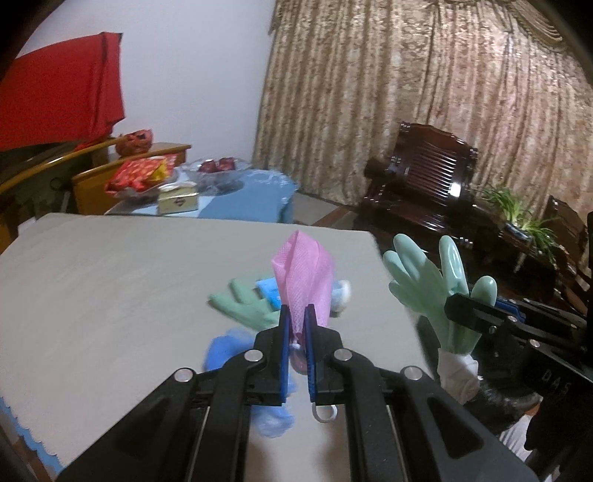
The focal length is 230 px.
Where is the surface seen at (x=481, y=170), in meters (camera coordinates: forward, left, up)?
(1.368, -1.566, 0.698)

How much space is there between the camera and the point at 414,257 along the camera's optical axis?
185mm

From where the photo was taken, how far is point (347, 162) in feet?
6.76

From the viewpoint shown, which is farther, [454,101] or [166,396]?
[454,101]

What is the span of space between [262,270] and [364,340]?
221mm

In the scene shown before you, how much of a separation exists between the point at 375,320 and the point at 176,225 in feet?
1.64

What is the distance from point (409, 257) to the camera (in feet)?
0.62

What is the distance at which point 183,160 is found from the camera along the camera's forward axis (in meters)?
1.29

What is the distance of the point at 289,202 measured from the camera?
1163 millimetres

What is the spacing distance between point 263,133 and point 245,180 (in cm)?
178.8

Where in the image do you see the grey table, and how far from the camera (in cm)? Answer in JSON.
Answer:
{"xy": [111, 282], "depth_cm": 32.1}

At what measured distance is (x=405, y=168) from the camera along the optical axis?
1591mm

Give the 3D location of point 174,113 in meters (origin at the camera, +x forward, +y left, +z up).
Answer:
(1.377, 0.991, 1.118)

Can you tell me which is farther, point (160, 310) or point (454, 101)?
point (454, 101)

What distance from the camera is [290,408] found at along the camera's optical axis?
0.22m

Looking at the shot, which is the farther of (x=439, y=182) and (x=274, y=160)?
(x=274, y=160)

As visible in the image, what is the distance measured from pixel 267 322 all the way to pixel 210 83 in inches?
84.39

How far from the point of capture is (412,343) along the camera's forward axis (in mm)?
312

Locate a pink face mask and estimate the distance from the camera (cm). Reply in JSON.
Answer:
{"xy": [304, 274], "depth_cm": 13.3}
